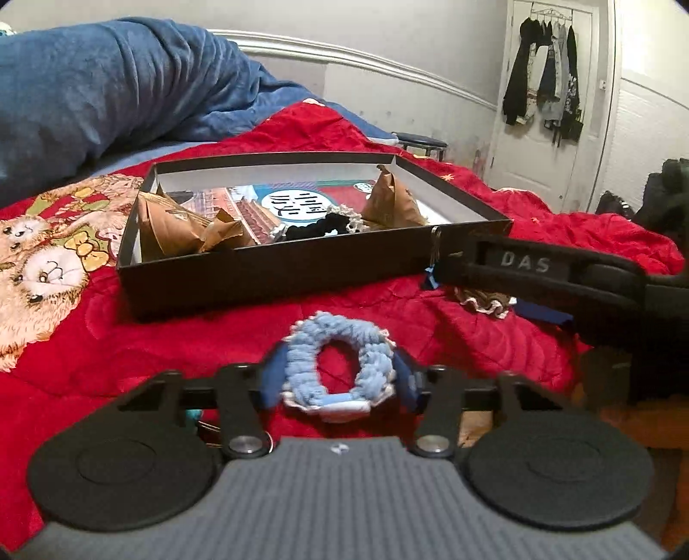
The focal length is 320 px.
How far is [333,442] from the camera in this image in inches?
2.43

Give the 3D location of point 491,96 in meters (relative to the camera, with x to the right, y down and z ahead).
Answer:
(1.385, -1.635, 2.388)

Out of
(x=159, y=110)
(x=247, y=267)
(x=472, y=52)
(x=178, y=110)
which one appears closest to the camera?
(x=247, y=267)

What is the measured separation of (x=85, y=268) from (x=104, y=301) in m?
0.05

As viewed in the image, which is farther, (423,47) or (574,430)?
(423,47)

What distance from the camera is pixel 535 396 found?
7.4cm

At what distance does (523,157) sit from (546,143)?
0.28m

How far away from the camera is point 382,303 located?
0.708 ft

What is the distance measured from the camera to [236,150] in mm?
519

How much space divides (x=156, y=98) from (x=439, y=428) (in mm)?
681

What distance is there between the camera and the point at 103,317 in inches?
6.40

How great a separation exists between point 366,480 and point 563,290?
11.1cm

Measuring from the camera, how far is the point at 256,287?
19.1 centimetres

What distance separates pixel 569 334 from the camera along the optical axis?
0.20 meters

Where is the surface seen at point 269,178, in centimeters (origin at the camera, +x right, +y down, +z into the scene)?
(-8.5, -11.4, 36.4)

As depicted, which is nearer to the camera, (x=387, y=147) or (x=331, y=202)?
(x=331, y=202)

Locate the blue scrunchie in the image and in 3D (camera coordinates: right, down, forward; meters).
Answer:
[340, 366], at (0.000, 0.045, 0.152)

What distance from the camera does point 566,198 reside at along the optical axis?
7.604ft
